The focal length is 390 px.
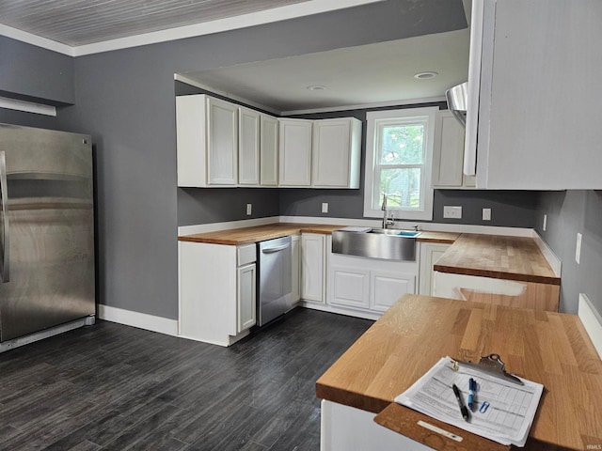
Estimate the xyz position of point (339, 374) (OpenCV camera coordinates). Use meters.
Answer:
(0.10, 0.37, 0.98)

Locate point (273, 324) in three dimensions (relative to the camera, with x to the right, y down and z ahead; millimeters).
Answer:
(-264, 944, 3754)

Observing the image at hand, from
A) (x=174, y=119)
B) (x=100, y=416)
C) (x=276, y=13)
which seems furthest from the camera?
(x=174, y=119)

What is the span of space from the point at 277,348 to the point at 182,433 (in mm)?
1216

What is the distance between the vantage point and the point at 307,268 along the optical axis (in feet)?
13.6

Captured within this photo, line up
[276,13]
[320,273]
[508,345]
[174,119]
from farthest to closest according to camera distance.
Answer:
[320,273] → [174,119] → [276,13] → [508,345]

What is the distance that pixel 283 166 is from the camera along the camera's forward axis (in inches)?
171

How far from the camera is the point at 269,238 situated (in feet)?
11.6

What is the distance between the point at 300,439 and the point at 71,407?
1.36 metres

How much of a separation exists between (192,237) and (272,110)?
2.07 meters

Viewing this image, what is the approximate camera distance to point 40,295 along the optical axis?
3240mm

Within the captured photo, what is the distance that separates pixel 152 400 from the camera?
2391 mm

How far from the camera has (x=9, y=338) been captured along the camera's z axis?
9.98ft

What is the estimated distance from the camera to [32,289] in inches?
125

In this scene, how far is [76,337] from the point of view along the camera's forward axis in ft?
11.1

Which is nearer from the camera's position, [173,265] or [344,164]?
[173,265]

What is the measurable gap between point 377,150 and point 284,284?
1814mm

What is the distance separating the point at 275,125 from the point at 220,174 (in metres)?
1.09

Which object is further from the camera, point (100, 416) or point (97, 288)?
point (97, 288)

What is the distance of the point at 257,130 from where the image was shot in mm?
3869

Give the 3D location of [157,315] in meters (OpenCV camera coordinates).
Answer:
(-1.29, 0.81, 3.56)

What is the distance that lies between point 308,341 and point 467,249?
1.48m

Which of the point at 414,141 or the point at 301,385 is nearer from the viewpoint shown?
the point at 301,385
